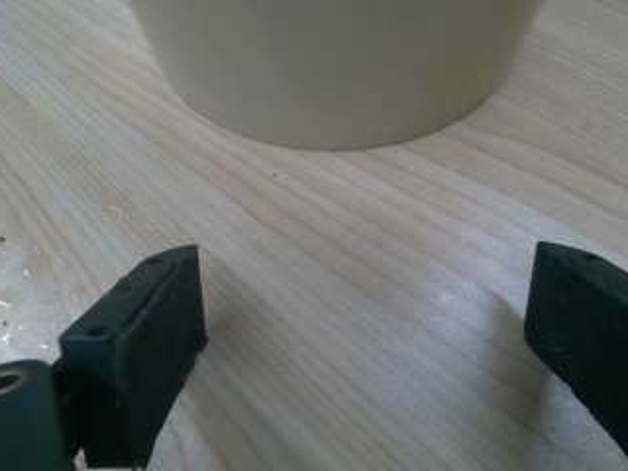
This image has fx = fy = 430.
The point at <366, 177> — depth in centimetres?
It's 12.5 cm away.
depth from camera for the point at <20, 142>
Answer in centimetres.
Around 13.5 cm.
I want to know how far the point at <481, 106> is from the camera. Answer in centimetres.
13.7 cm or so.
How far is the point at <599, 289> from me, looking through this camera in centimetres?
Its depth is about 6.9 cm.
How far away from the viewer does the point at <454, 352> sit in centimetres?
Looks like 9.9 cm.
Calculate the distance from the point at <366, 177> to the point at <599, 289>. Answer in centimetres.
6.9 cm
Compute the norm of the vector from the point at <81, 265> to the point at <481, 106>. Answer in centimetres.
That's roughly 12.8 cm.
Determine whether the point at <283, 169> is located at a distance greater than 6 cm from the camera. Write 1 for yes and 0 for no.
1
